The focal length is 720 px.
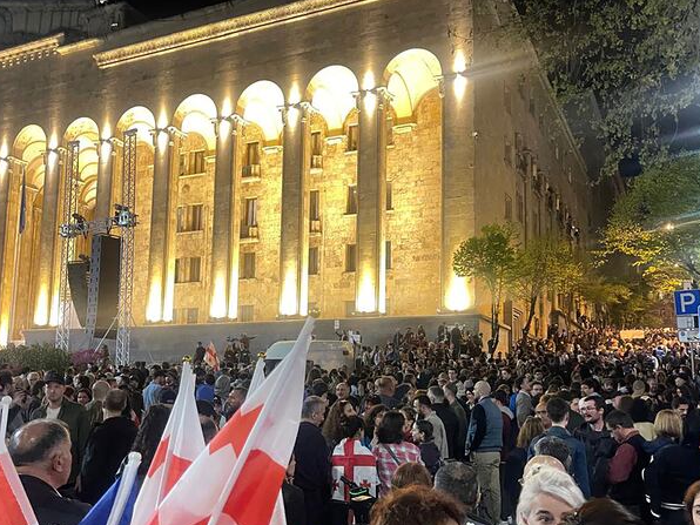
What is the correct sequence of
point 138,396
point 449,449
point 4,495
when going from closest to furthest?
point 4,495 → point 449,449 → point 138,396

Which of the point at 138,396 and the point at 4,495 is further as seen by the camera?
the point at 138,396

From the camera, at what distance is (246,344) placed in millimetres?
27944

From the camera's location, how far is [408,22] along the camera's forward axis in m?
32.4

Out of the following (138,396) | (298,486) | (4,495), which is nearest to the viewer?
(4,495)

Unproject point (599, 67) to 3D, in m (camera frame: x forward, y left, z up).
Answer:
(7.76, -2.63, 2.05)

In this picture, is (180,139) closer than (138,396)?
No

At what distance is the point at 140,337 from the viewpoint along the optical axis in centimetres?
3530

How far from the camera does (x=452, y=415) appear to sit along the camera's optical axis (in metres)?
9.50

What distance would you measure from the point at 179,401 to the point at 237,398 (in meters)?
4.24

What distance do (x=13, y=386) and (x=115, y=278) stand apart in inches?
866

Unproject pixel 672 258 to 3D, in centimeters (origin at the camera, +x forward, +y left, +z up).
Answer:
(3245, -1435, 15)

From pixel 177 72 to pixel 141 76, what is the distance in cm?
231

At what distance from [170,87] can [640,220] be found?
24.1 metres

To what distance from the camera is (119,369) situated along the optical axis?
64.6 feet

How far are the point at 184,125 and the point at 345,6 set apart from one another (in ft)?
36.7

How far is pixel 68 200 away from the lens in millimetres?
39150

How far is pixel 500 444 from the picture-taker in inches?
354

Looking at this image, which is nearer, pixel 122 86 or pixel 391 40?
pixel 391 40

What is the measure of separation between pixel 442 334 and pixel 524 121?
1916 cm

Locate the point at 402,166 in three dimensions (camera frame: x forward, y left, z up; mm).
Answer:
(34238, -2449, 4509)

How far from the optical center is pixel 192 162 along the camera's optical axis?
39.8m

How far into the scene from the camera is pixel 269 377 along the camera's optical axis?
3.08 metres
